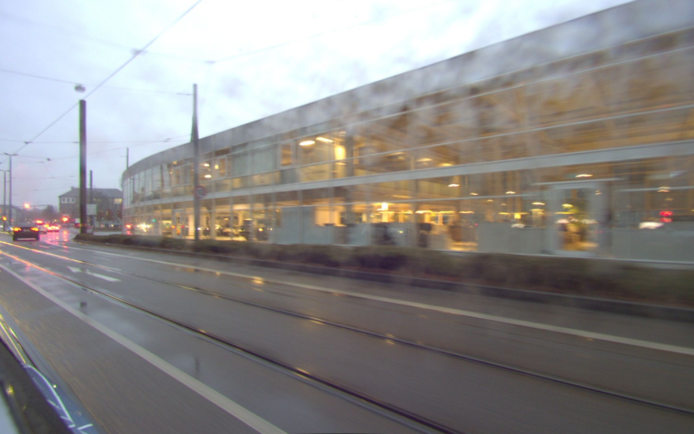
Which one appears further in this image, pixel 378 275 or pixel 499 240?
pixel 499 240

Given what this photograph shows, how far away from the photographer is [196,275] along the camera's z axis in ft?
34.0

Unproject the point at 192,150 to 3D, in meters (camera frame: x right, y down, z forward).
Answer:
(-10.82, -4.62, 26.18)

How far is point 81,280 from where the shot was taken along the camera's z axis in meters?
9.82

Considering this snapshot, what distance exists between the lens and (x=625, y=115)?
385 inches

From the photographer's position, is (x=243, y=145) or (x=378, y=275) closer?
(x=378, y=275)

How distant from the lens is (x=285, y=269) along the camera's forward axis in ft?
37.2

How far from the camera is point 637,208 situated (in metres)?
9.65

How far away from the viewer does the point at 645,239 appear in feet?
33.4

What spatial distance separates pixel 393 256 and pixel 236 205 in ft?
57.2

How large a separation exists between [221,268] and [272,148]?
9.49 metres

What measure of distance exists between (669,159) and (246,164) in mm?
19113

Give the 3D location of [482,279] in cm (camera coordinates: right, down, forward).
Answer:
(306, 133, 783)

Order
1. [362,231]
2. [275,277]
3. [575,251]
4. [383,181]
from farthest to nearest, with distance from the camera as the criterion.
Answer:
[362,231] > [383,181] > [275,277] > [575,251]

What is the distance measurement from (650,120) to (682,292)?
17924mm

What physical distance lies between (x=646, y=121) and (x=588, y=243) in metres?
13.7

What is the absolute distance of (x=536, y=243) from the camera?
1117 cm

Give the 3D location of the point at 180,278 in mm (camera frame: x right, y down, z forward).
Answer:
(-4378, 1660, 9820)

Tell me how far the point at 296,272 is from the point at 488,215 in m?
32.6

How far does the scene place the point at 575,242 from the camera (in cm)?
1051

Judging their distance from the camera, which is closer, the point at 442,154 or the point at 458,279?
the point at 458,279

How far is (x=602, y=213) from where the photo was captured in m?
10.1

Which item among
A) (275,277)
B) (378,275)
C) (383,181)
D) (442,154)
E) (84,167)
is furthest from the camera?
(84,167)
